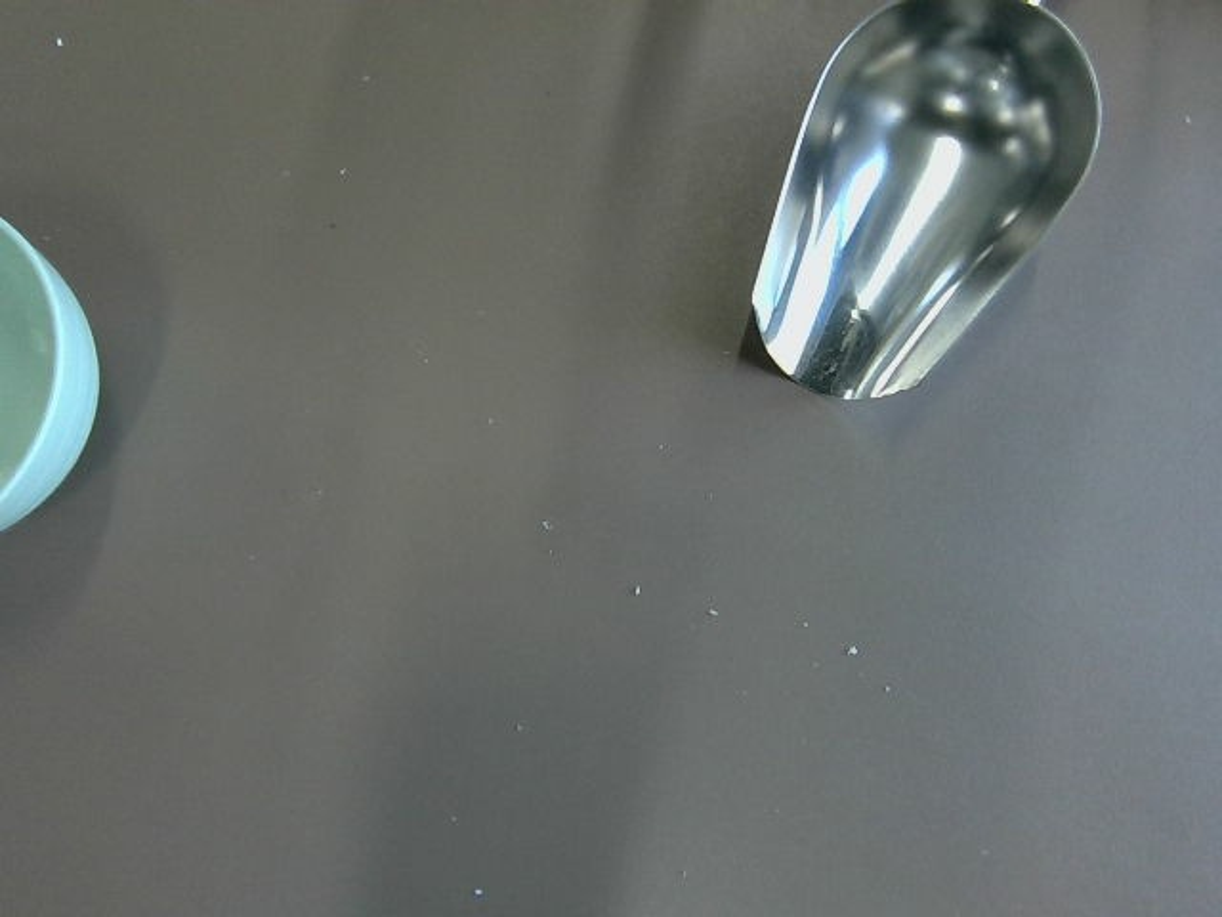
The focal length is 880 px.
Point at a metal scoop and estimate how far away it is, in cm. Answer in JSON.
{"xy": [948, 138], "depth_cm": 32.5}
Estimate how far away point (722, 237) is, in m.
0.348
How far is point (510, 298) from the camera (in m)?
0.349
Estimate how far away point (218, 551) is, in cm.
34.2
